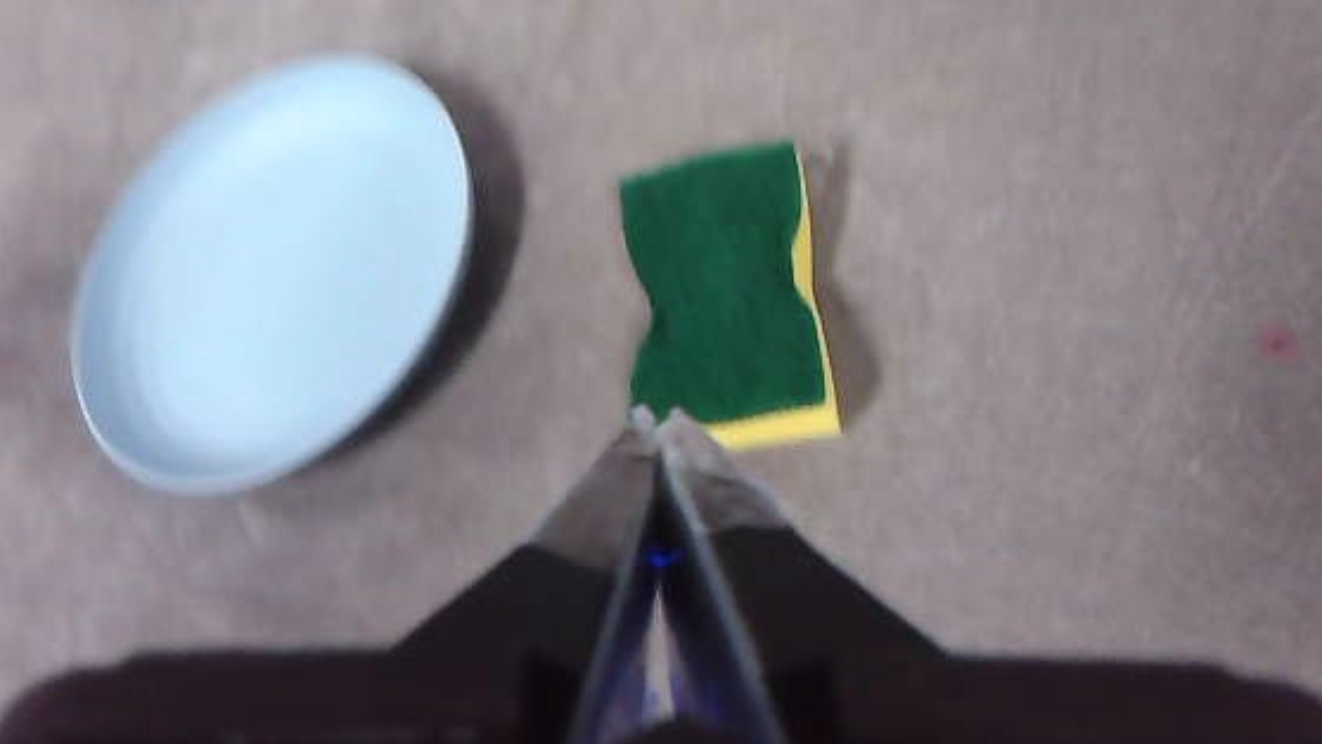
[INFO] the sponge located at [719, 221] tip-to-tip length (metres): 0.103
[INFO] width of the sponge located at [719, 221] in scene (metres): 0.055
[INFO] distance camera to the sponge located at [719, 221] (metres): 0.370
